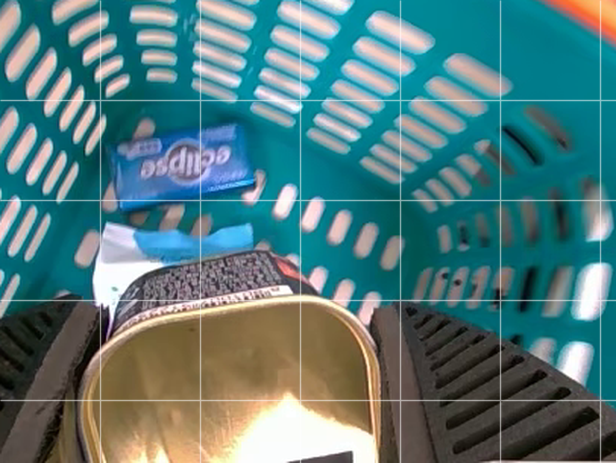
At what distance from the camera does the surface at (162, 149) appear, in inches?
Roughly 12.6 in.
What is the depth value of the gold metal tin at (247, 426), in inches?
Its depth is about 4.2 in.
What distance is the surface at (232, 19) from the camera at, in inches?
10.1 in or so.
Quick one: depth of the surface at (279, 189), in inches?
13.9 in.
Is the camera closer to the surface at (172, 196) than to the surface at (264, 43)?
Nope.
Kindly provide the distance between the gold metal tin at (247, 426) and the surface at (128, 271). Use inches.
Estimated: 7.8 in.
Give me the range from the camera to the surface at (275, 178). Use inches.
Close to 13.9 in.
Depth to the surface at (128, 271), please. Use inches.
Estimated at 11.3 in.
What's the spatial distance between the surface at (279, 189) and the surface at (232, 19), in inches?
Somewhere around 4.7 in.
